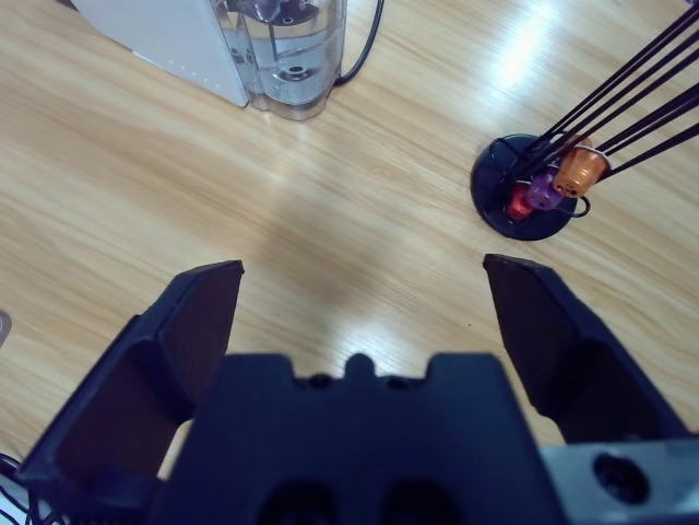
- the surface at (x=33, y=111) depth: 11.8 in
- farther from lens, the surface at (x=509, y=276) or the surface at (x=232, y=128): the surface at (x=232, y=128)
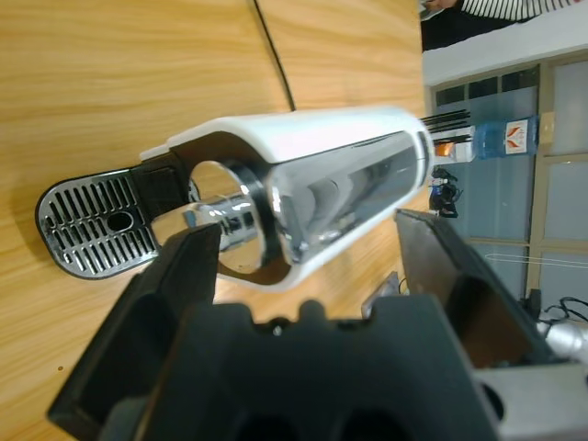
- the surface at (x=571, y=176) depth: 75.7 in
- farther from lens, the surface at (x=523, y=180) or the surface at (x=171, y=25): the surface at (x=523, y=180)
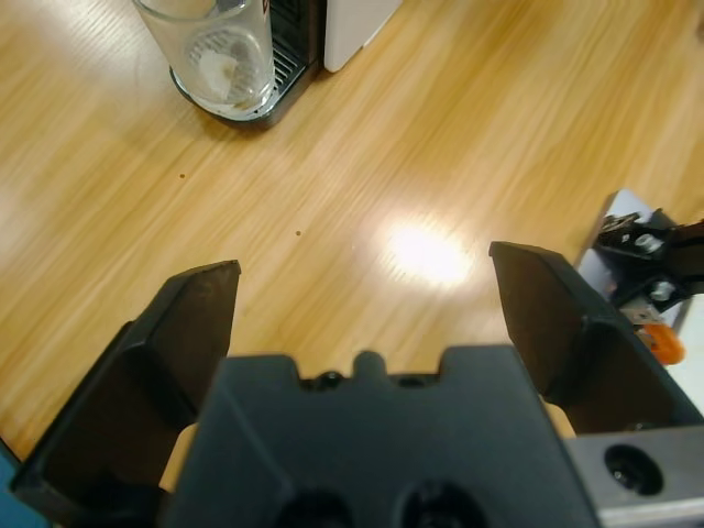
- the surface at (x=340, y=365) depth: 10.0 in
